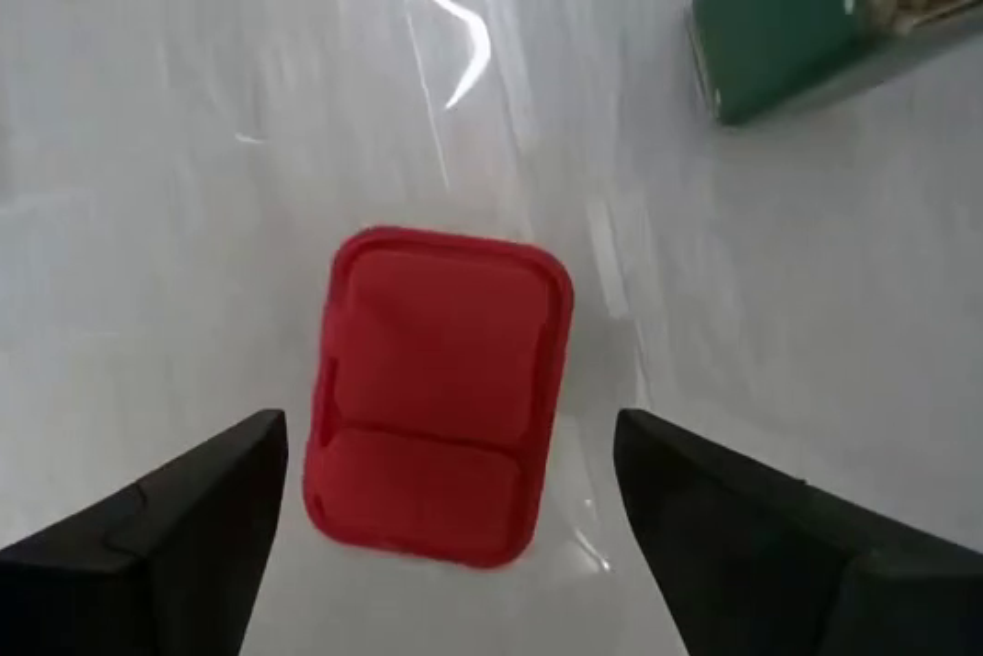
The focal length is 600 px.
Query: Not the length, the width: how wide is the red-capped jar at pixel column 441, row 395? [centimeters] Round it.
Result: ~5 cm.
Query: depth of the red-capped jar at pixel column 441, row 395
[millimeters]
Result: ~113 mm.
